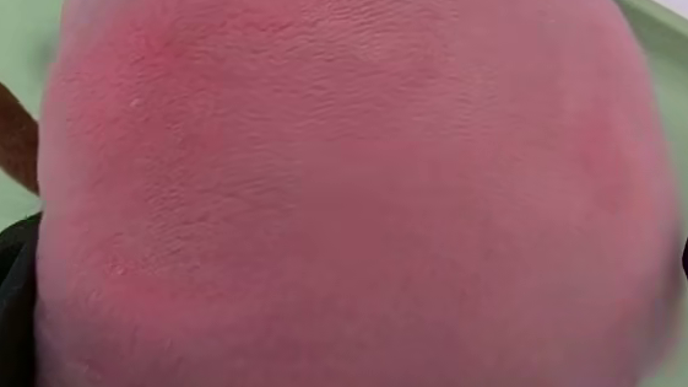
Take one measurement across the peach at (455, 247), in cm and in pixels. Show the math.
Physical size ≈ 8.6 cm
Edge pixels: (41, 227), (679, 259)
Apparent size = √((679 - 41)² + (259 - 227)²) = 639 px
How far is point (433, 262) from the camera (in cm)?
9.3
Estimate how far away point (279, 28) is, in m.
0.093
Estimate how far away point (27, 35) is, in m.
0.185
